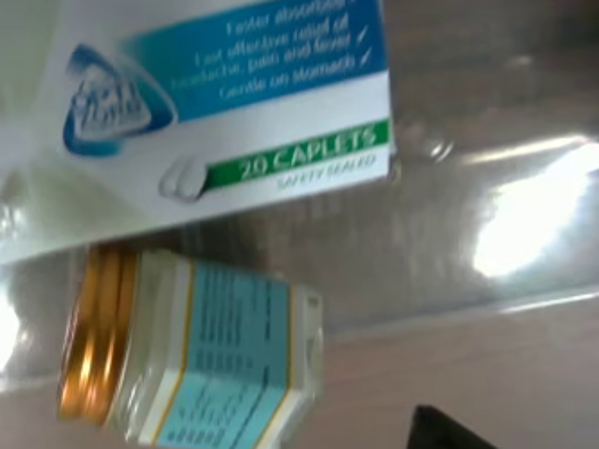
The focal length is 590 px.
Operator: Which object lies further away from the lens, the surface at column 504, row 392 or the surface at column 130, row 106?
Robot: The surface at column 504, row 392
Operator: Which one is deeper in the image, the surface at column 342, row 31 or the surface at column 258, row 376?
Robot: The surface at column 258, row 376
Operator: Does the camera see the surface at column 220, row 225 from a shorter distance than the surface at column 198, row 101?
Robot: No
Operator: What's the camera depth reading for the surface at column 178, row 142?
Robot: 92 mm
